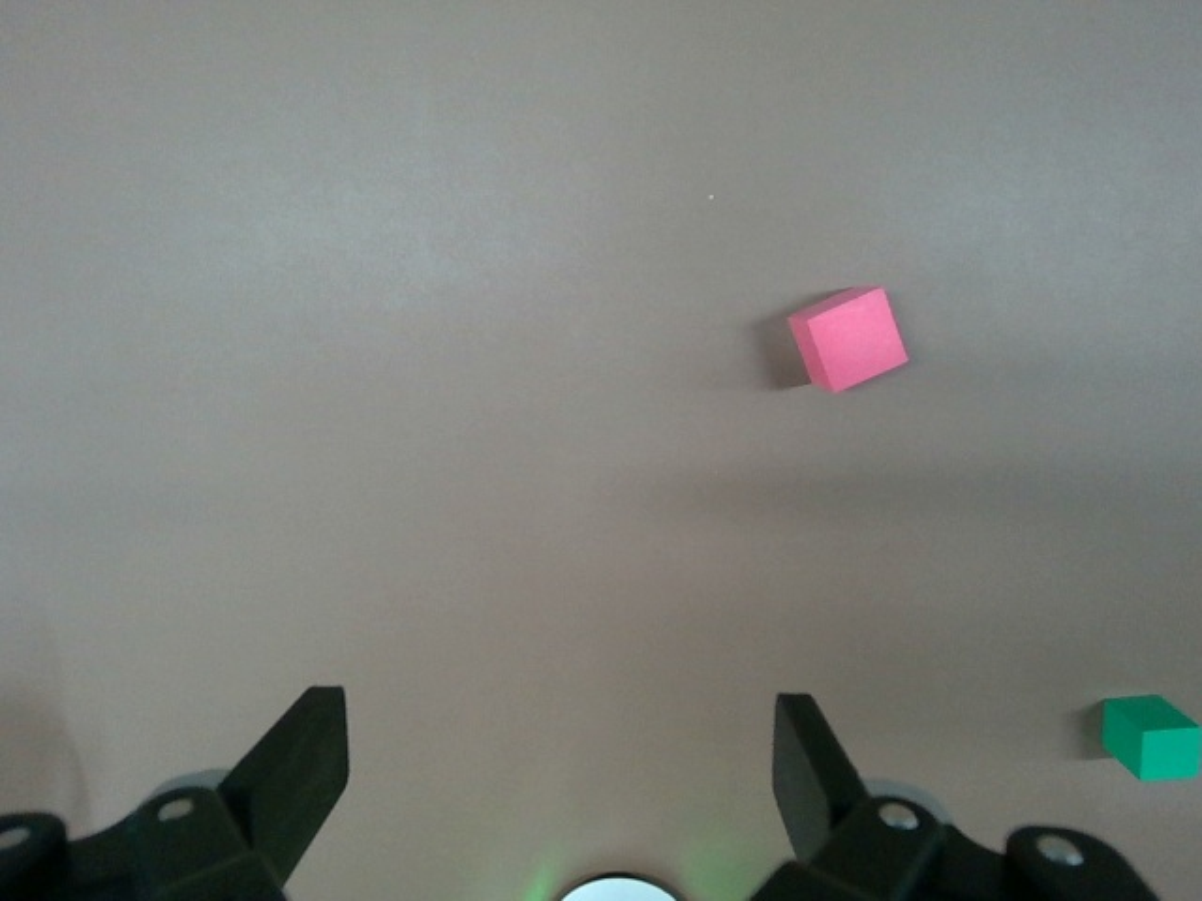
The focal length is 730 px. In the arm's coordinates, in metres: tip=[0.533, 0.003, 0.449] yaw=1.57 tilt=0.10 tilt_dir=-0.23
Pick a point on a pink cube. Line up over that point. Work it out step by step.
Pink cube: at (849, 338)
Going straight down, the gripper lands at: (607, 430)
Offset right in the picture ≈ 0.181 m
Offset up in the picture ≈ 0.075 m
Picture right, in the arm's axes = (cos(yaw), sin(yaw)) = (cos(1.57), sin(1.57)) = (0.001, 1.000)
Picture up, in the arm's axes = (-sin(yaw), cos(yaw)) = (-1.000, 0.001)
Move = offset right * picture right + offset up * picture up = 0.181 * (0.001, 1.000) + 0.075 * (-1.000, 0.001) = (-0.075, 0.181) m
Target = tip + move = (0.533, 0.003) + (-0.075, 0.181) = (0.458, 0.184) m
Length of the move = sqrt((-0.075)^2 + 0.181^2) = 0.196 m
Already lined up (within 0.02 m)? 0.196 >= 0.02, so no
